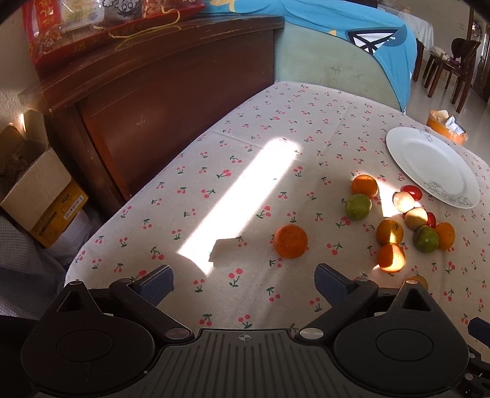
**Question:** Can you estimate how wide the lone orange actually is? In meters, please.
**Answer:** Around 0.032 metres, I'd say.

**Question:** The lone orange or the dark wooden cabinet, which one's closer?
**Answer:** The lone orange, it seems.

